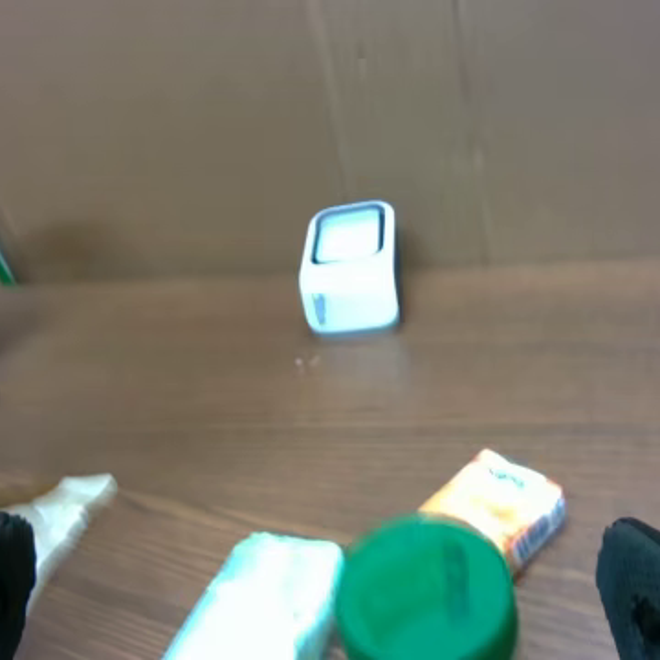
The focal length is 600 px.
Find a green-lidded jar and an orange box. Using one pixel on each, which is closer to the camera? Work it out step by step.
Green-lidded jar: pixel (426, 607), depth: about 20.5 cm
Orange box: pixel (495, 495), depth: about 31.7 cm
Depths: 20.5 < 31.7
Closer: green-lidded jar
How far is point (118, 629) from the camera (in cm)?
32.9
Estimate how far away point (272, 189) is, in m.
0.712
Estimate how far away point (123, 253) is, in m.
0.886
